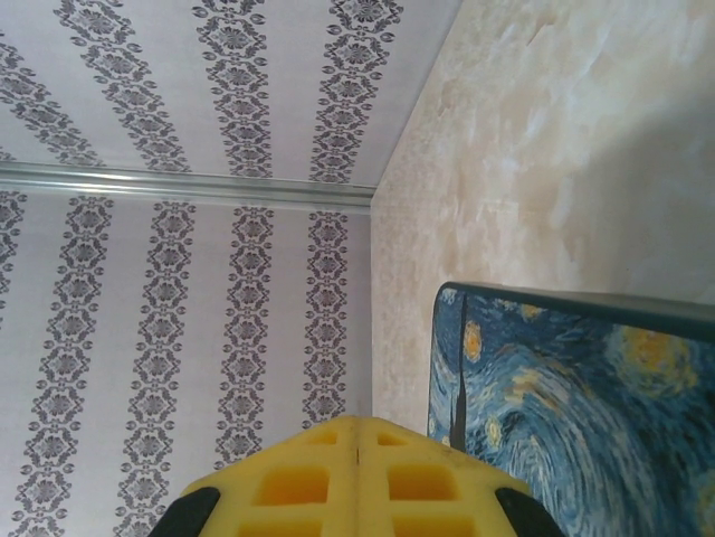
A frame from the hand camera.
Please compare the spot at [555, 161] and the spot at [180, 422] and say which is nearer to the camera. The spot at [555, 161].
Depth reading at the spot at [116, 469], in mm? About 651 millimeters.
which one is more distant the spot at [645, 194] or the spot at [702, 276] The spot at [645, 194].
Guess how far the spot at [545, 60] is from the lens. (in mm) About 236 millimeters.
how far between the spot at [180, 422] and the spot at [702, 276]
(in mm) About 703 millimeters.
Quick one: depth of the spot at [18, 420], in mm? About 646 millimeters.
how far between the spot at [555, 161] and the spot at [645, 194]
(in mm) About 65 millimeters.
